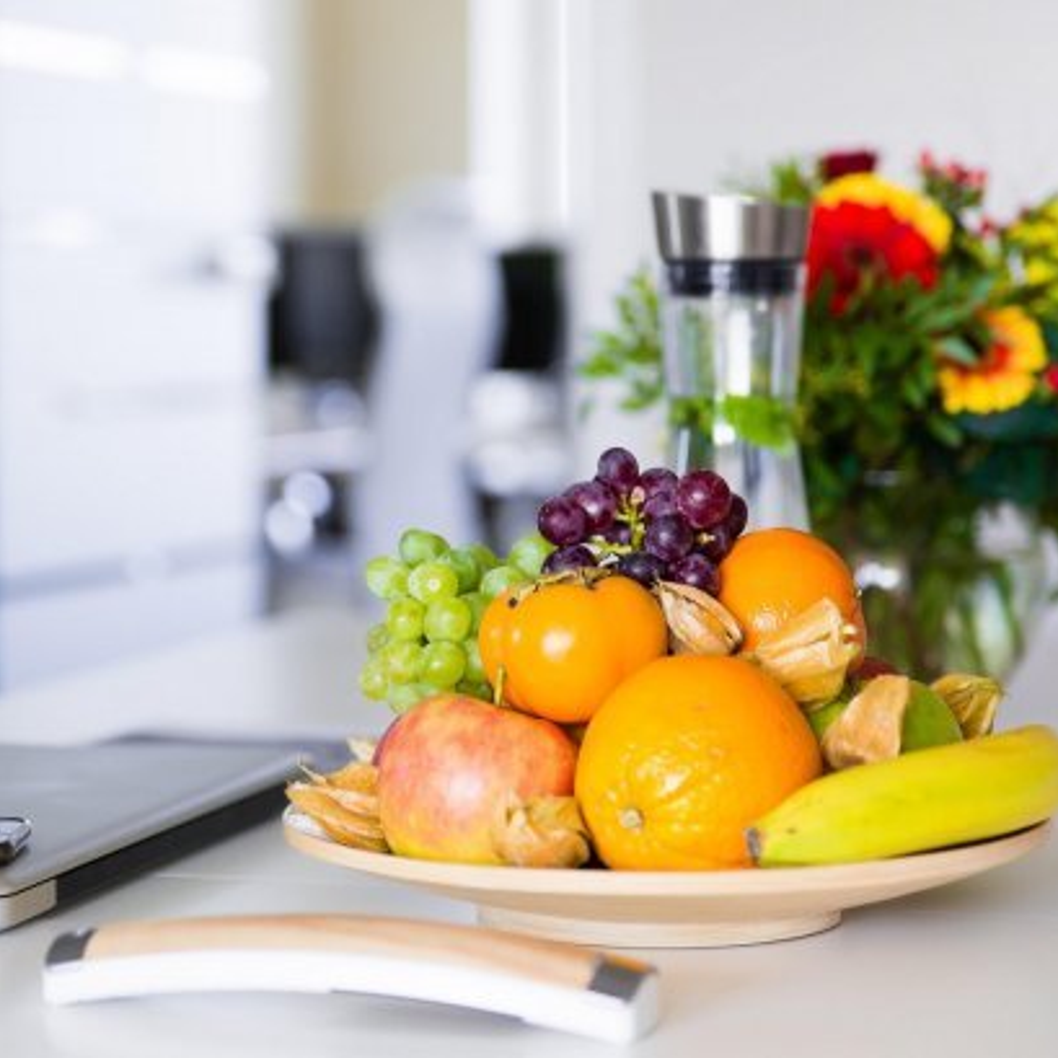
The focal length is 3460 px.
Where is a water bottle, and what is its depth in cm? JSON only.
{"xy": [735, 345], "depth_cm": 158.5}
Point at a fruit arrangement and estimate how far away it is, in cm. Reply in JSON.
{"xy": [660, 704], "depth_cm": 120.7}
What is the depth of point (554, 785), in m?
1.233
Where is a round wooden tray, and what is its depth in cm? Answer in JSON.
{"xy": [673, 893], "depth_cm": 120.5}
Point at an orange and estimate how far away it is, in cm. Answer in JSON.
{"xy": [689, 764], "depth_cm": 119.9}
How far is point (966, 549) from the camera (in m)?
1.808
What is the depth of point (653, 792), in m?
1.205
